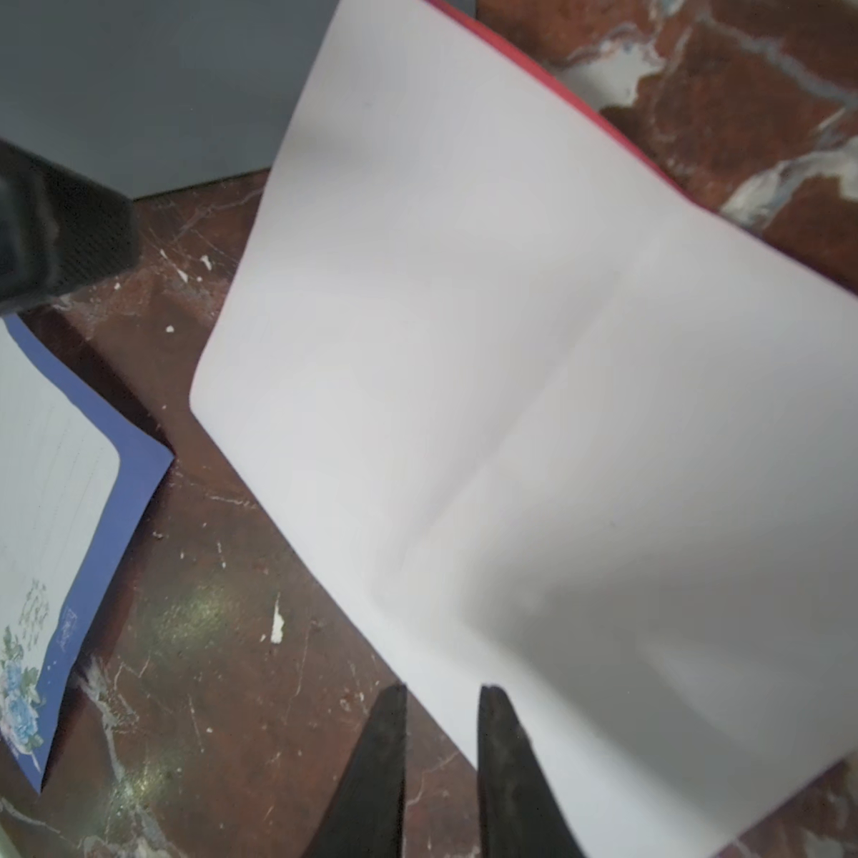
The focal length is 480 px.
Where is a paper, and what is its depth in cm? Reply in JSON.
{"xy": [632, 480], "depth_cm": 10.2}
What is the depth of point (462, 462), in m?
0.117
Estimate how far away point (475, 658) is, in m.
0.119
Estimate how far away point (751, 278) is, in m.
0.093
